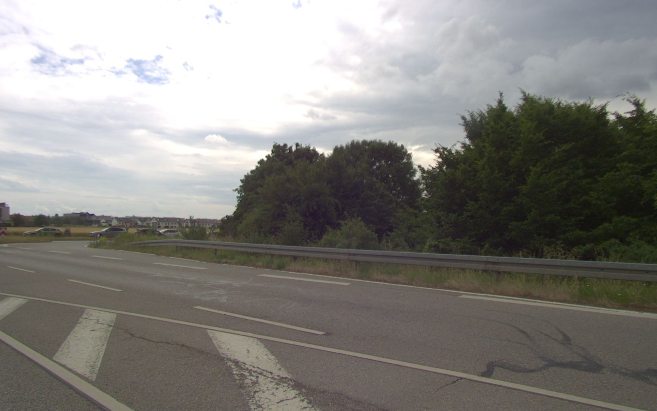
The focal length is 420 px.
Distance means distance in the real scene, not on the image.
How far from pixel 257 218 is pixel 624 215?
16.7 meters

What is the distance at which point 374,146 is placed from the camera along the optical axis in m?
36.8

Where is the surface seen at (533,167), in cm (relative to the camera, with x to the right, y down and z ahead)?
(723, -130, 1541)

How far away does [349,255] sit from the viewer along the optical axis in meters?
12.3

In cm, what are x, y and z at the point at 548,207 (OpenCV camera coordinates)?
(722, 7, 1431)

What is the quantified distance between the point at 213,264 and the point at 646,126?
53.6 feet

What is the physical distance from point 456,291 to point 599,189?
923cm

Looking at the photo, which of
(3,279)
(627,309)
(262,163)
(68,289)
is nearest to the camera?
(627,309)

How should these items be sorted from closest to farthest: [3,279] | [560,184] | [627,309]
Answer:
[627,309], [3,279], [560,184]

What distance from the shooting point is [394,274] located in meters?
10.7

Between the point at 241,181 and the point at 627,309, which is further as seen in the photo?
the point at 241,181

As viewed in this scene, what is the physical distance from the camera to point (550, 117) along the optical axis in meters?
15.5

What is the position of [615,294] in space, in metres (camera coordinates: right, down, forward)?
(5.07, 1.53, 7.72)

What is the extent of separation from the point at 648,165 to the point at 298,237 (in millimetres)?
12483

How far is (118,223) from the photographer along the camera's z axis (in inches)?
1634

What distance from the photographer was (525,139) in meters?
15.0

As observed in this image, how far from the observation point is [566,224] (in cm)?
1455

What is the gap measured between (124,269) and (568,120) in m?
16.4

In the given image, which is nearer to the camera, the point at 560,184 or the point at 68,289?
the point at 68,289

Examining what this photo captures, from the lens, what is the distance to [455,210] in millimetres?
18172

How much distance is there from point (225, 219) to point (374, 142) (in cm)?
1443

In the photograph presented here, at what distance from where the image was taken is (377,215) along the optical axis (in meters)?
28.7

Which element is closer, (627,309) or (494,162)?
(627,309)
